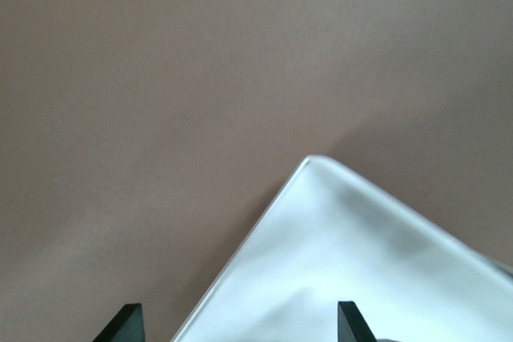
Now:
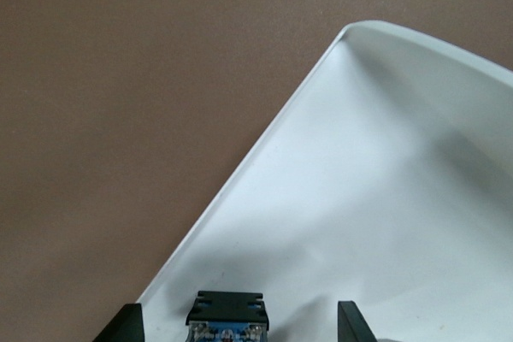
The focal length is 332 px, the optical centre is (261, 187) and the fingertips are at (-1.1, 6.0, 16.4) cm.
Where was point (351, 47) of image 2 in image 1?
[313, 170]
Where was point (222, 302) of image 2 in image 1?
out of view
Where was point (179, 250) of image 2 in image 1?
[183, 327]
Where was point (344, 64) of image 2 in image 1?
[308, 183]
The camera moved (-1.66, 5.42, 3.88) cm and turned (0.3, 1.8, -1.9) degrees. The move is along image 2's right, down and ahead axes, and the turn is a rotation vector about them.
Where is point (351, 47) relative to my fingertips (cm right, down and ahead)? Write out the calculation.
In image 1: (313, 170)
Lens distortion: small
Without the rotation = (313, 170) rotated by (-0.3, -1.8, 1.9) degrees = (303, 173)
Parallax in y = 173 − 47 = 126 px
Pixels from centre = 173 − 187 = -14 px
Depth = (focal length × move down − pixels from centre × move ahead) / parallax = (332 × 5.42 − (-14) × 3.88) / 126 = (1799.44 − (-54.32)) / 126 = 1853.76 / 126 = 14.7 cm
Right of the camera = (x − centre x) × depth / focal length = (351 − 261) × 14.7 / 332 = 4.0 cm
Down from the camera = (y − centre y) × depth / focal length = (47 − 187) × 14.7 / 332 = -6.2 cm
From the fingertips = (right, down, depth) − fingertips = (4.0, -6.2, 14.7) − (-1.1, 6.0, 16.4) = (5.1, -12.2, -1.7) cm
Between the fingers? no
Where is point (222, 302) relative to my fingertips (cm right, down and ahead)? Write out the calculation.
In image 1: out of view, so can't triangulate
Estimated depth ≈ 15.4 cm
Right of the camera = (x − centre x) × depth / focal length = (222 − 261) × 15.4 / 332 = -1.8 cm
Down from the camera = (y − centre y) × depth / focal length = (302 − 187) × 15.4 / 332 = 5.3 cm
From the fingertips = (right, down, depth) − fingertips = (-1.8, 5.3, 15.4) − (-1.1, 6.0, 16.4) = (-0.7, -0.7, -1.0) cm
Between the fingers? yes
